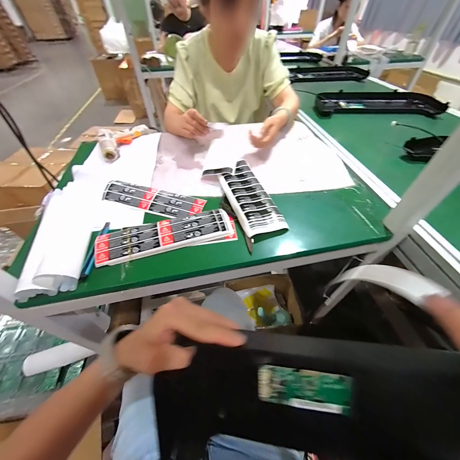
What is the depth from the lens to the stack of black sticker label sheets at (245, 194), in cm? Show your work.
Edge pixels: (203, 172), (288, 228)
Actual size across the line of sight ≈ 24.4 cm
Size in the image = √((288 - 203)² + (228 - 172)²) = 102 px
Focal length ≈ 210 px
Depth = focal length × actual size / size in the image = 210 × 24.4 / 102 = 50.2 cm
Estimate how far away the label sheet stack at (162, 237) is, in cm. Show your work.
Edge pixels: (93, 254), (232, 220)
Actual size across the line of sight ≈ 29.6 cm
Size in the image = √((232 - 93)² + (254 - 220)²) = 143 px
Depth = focal length × actual size / size in the image = 210 × 29.6 / 143 = 43.5 cm
